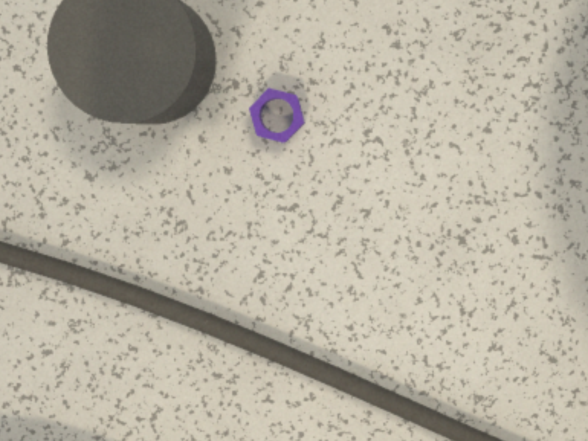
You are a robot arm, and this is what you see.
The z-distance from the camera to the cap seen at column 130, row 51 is 20.9 cm.
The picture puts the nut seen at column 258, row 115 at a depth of 23.2 cm.
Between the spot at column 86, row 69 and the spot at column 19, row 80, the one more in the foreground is the spot at column 86, row 69.
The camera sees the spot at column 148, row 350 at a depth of 24.8 cm.
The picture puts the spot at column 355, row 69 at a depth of 23.6 cm.
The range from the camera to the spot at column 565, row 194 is 23.6 cm.
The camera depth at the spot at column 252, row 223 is 24.2 cm.
